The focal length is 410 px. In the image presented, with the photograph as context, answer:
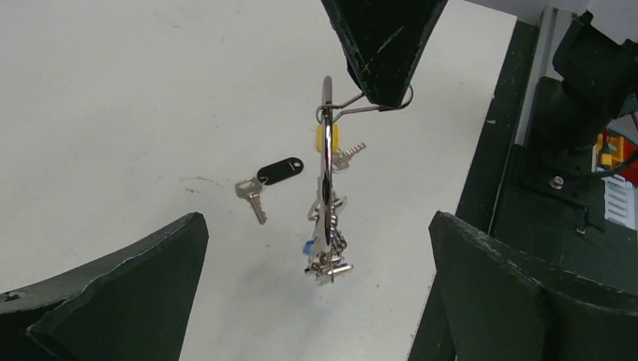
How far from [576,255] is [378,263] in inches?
7.33

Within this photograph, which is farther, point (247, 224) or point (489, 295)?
point (247, 224)

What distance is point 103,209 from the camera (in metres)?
0.37

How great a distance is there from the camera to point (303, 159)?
1.369ft

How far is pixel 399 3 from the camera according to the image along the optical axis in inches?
5.16

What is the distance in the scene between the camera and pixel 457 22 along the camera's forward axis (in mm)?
592

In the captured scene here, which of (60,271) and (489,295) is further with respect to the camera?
(60,271)

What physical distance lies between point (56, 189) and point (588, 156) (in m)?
0.54

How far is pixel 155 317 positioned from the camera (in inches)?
4.14

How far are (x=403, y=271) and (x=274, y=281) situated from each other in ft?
0.36

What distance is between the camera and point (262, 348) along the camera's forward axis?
0.30 metres

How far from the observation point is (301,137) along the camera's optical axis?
0.43 metres

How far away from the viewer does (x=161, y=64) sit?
0.49m

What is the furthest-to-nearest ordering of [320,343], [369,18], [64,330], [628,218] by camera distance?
[628,218] > [320,343] > [369,18] > [64,330]

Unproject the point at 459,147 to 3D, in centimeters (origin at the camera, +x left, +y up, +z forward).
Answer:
(-15.4, 3.6, 44.1)

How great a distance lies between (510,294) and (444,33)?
21.99 inches

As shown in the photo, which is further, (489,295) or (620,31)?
(620,31)

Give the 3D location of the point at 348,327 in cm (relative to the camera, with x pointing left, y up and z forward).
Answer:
(-2.3, -11.5, 31.7)

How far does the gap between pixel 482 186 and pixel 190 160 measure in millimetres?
299

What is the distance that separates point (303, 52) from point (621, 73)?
1.128 feet

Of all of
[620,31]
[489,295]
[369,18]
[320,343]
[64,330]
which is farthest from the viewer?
[620,31]

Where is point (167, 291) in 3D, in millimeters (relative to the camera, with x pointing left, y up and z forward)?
(42, -30, 112)

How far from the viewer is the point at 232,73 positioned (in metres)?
0.49
